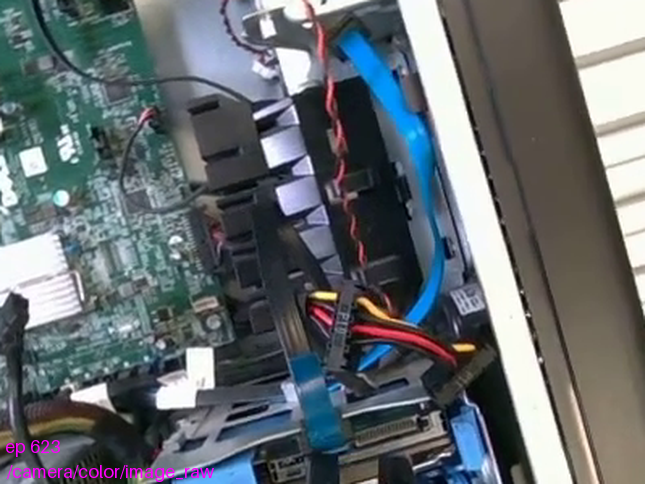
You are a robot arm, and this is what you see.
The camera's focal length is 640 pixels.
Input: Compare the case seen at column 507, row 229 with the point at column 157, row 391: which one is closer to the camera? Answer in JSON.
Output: {"value": "case seen at column 507, row 229"}
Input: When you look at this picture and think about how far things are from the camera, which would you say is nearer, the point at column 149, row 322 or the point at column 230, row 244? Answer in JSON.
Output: {"value": "point at column 230, row 244"}
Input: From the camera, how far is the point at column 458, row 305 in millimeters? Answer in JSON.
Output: {"value_mm": 221}
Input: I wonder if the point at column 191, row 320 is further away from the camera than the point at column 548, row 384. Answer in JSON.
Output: {"value": true}
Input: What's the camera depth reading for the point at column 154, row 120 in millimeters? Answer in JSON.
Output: {"value_mm": 328}
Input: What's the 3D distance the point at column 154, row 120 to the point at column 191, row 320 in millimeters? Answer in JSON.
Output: {"value_mm": 106}
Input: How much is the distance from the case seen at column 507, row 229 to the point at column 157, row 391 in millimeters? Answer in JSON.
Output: {"value_mm": 176}
